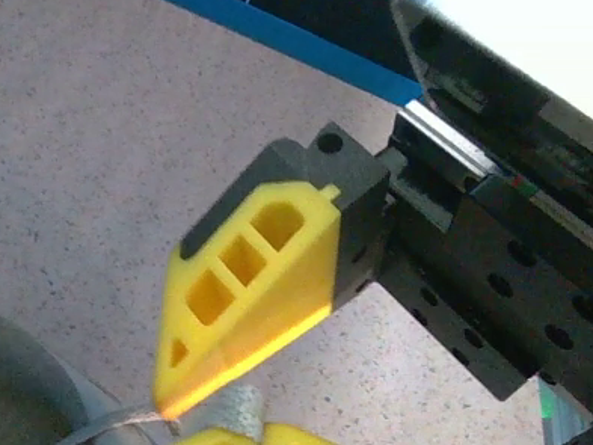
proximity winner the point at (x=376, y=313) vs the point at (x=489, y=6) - The point at (x=489, y=6).
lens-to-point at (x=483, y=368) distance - 0.163 metres.
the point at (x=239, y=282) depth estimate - 0.133 metres.
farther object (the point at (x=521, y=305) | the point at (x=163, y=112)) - The point at (x=163, y=112).
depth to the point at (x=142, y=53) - 0.505 metres.
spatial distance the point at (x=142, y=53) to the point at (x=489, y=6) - 0.473 metres.
